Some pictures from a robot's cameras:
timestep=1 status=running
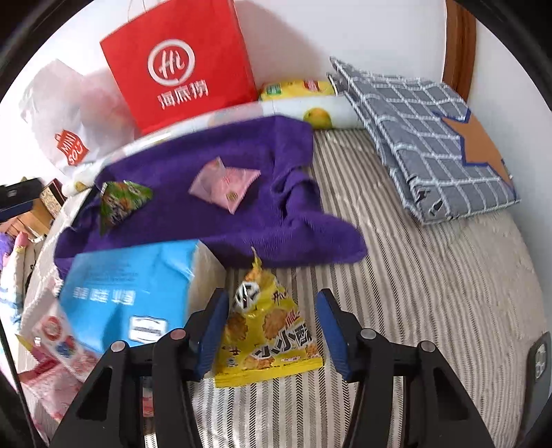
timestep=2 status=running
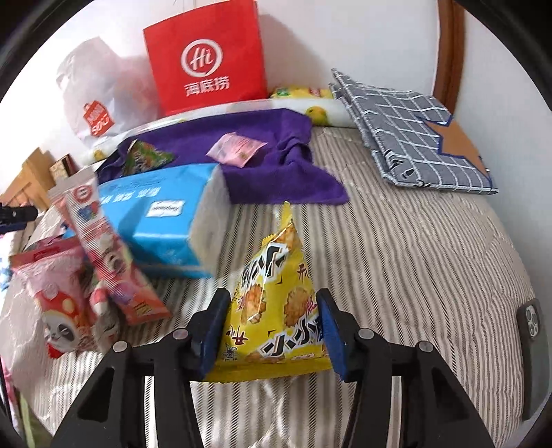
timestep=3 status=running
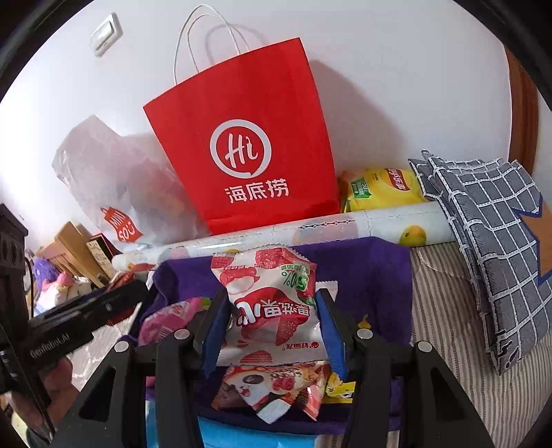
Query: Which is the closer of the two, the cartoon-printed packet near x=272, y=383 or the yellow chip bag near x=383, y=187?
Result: The cartoon-printed packet
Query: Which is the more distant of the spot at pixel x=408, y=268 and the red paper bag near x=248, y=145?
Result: The red paper bag near x=248, y=145
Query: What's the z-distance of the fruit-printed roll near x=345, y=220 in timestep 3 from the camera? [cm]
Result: Approx. 25.7 cm
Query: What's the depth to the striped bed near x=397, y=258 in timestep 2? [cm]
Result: Approx. 16.3 cm
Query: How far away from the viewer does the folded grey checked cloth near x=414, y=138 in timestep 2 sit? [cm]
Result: Approx. 25.1 cm
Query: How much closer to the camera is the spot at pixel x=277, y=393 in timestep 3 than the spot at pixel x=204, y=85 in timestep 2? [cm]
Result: 19.8 cm
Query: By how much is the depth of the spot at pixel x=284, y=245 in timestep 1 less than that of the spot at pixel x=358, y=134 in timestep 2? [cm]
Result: 17.0 cm
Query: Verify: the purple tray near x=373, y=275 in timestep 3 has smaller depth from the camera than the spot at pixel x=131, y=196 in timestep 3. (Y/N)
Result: Y
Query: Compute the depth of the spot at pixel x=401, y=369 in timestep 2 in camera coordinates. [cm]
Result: Approx. 6.1 cm
